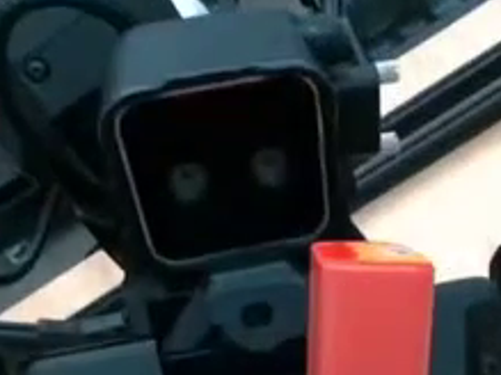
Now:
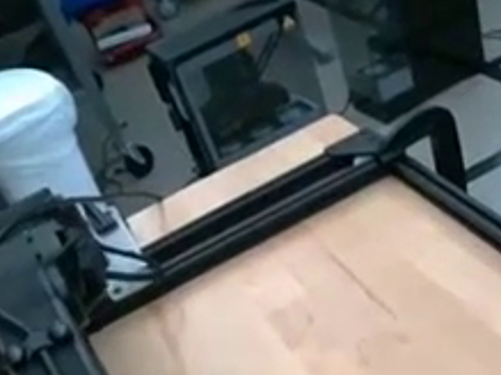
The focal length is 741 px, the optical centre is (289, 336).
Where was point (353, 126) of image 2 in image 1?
out of view
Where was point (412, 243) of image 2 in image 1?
out of view
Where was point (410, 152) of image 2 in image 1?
out of view
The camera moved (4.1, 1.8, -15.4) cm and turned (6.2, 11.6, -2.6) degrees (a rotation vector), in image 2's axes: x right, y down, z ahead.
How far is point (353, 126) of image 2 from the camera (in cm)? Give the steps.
Match in image 1: out of view, so can't triangulate
Depth ~ 87.5 cm
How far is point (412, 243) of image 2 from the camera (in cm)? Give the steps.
Match in image 1: out of view, so can't triangulate
Depth ~ 70.3 cm
